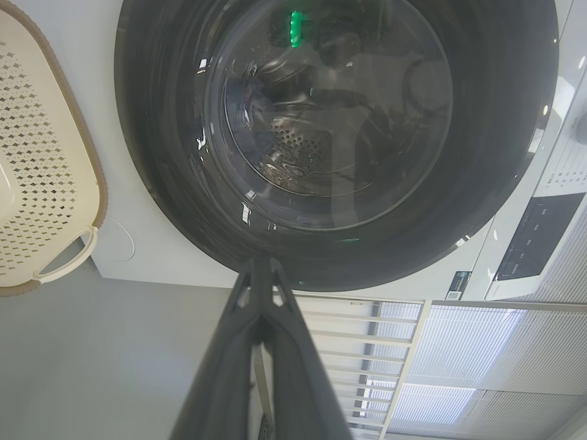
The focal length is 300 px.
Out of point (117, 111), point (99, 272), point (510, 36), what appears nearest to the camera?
point (510, 36)

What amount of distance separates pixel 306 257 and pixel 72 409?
525mm

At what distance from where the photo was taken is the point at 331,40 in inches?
13.61

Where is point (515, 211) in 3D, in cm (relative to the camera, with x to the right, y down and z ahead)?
(28.6, -1.1, 40.3)

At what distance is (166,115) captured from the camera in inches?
13.37

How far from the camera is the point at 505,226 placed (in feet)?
1.368

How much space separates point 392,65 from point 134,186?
39.0 centimetres

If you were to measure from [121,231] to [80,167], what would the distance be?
0.128 m

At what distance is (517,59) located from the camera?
0.279 meters

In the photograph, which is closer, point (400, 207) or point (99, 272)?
point (400, 207)

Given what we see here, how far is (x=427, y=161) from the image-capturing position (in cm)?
37.5

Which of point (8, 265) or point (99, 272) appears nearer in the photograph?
point (8, 265)

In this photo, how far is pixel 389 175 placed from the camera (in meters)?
0.399

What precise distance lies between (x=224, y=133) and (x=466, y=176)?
302mm

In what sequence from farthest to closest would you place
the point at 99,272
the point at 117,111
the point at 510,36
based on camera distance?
1. the point at 99,272
2. the point at 117,111
3. the point at 510,36

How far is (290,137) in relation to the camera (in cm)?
40.8

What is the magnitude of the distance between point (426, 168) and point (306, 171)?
15.2cm

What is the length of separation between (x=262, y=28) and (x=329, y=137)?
0.506 feet

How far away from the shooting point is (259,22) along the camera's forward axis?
327 millimetres

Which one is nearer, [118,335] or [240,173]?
[240,173]

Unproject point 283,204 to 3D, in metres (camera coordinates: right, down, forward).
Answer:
(-0.015, -0.023, 0.454)

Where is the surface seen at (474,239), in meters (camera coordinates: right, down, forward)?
(0.248, 0.027, 0.429)

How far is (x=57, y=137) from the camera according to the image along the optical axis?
38.2cm
